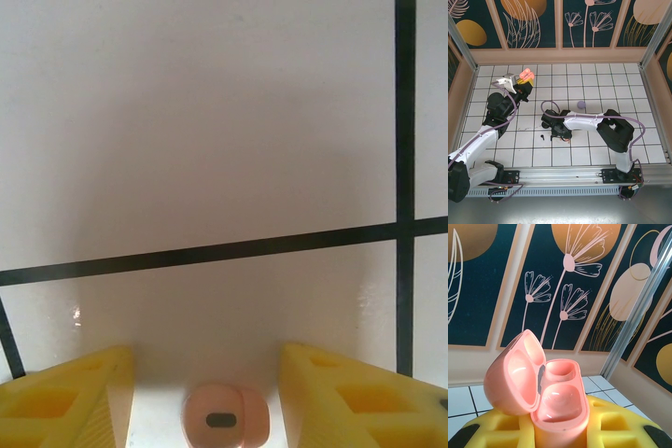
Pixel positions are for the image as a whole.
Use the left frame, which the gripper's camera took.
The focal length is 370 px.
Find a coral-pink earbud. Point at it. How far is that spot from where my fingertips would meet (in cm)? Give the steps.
Where the fingertips would meet: at (205, 363), depth: about 9.3 cm
Coral-pink earbud: at (226, 422), depth: about 8.5 cm
Ahead = object depth - fingertip depth = 8.5 - 9.3 = -0.8 cm
Right of the fingertips: about 0.5 cm
Down from the fingertips: about 1.1 cm
Straight-line distance = sqrt(ahead^2 + right^2 + down^2) = sqrt((-0.8)^2 + 0.5^2 + 1.1^2) = 1.4 cm
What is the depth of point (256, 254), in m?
0.09
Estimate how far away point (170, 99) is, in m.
0.08
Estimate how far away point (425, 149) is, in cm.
7.6
